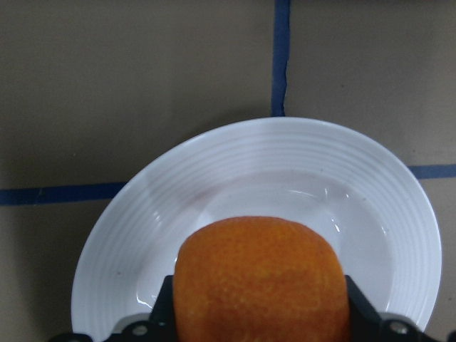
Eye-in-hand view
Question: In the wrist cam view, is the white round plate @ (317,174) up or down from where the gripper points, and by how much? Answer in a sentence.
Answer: In the gripper's frame, the white round plate's up/down displacement from the approach line is 53 mm up.

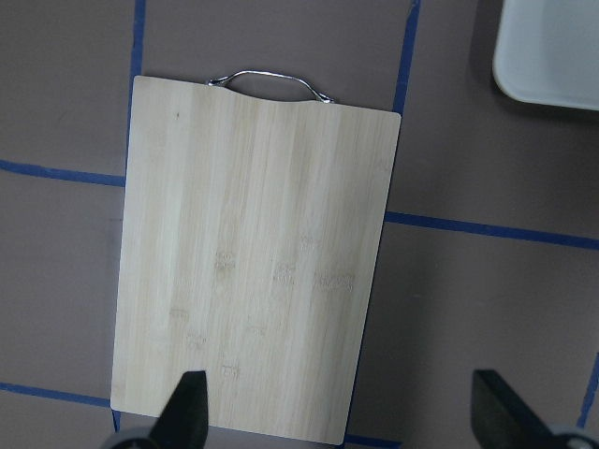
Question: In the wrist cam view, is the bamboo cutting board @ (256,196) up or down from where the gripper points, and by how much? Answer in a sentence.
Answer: In the gripper's frame, the bamboo cutting board's up/down displacement from the approach line is 59 mm up.

